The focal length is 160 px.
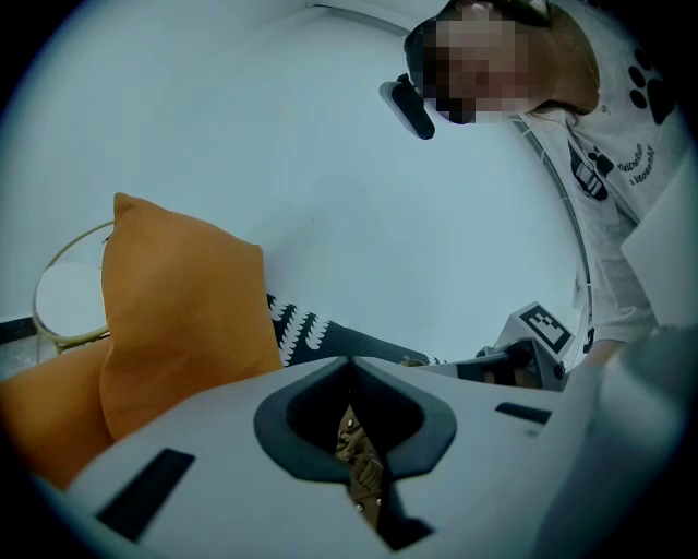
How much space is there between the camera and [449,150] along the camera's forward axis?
616 mm

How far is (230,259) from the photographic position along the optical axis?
28.7 cm

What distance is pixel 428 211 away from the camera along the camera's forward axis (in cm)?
60.1

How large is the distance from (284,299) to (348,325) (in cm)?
23.3

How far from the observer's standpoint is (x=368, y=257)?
561 millimetres

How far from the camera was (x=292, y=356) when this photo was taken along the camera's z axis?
430 mm

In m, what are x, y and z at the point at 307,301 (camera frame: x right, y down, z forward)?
(-0.140, 0.080, 0.526)

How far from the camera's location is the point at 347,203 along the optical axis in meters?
0.536

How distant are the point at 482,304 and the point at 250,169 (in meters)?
1.140

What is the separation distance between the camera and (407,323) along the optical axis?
60.3 cm

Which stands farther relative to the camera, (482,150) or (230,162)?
(482,150)

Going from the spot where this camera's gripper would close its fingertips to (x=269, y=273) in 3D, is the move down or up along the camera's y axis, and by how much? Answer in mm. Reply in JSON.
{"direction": "up", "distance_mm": 66}

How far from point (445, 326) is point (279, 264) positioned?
0.702 metres

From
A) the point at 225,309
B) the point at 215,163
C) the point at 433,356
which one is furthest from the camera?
the point at 433,356

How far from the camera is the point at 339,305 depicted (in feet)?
1.800

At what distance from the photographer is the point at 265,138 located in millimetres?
453

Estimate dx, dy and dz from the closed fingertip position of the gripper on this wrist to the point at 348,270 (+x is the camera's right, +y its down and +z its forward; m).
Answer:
(-0.013, -0.077, 0.440)

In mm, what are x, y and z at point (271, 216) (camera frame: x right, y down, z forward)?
(-254, -196, 486)

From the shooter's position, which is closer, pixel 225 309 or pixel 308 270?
pixel 225 309

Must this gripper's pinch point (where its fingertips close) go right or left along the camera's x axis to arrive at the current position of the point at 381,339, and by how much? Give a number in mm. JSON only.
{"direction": "right", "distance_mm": 108}

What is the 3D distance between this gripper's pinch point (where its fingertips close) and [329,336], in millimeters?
403

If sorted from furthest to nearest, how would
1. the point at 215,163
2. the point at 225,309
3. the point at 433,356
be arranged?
the point at 433,356, the point at 215,163, the point at 225,309

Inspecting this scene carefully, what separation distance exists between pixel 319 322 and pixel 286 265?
0.682 ft

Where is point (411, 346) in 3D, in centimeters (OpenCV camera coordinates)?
(24.8, 27.8, 61.0)

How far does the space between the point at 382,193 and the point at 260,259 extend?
466mm

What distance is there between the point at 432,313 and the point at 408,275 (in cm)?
19.8

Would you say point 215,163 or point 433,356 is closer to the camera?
point 215,163
